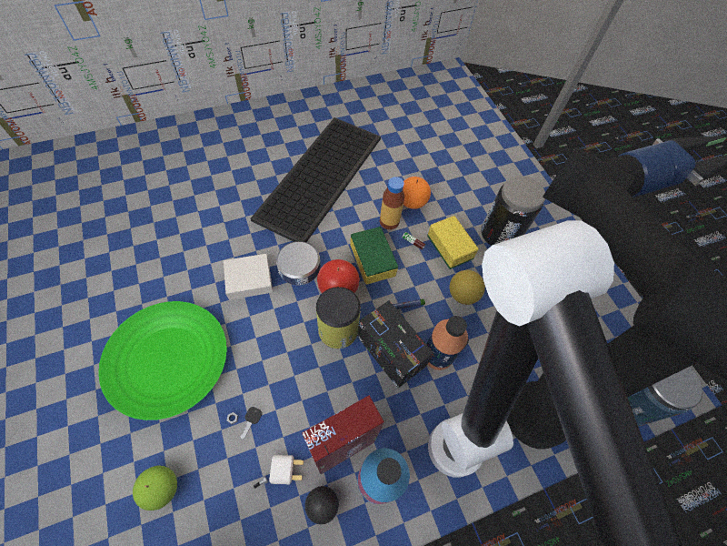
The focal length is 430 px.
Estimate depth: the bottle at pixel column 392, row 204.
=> 85.1cm.
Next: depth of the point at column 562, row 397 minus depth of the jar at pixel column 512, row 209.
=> -48.7cm.
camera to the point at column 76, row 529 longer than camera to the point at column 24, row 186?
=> No.
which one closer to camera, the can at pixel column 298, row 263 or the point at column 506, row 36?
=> The can at pixel column 298, row 263.
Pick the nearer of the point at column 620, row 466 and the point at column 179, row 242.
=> The point at column 620, row 466.
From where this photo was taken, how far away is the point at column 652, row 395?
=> 64.5cm.
